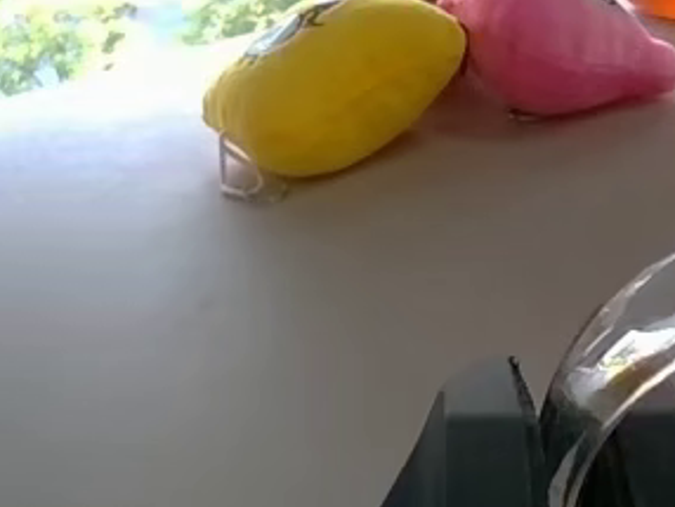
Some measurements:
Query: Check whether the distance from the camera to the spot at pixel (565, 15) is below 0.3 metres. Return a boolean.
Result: false
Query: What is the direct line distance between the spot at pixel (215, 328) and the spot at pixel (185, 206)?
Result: 0.088 metres
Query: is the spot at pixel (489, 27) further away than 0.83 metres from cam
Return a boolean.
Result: false
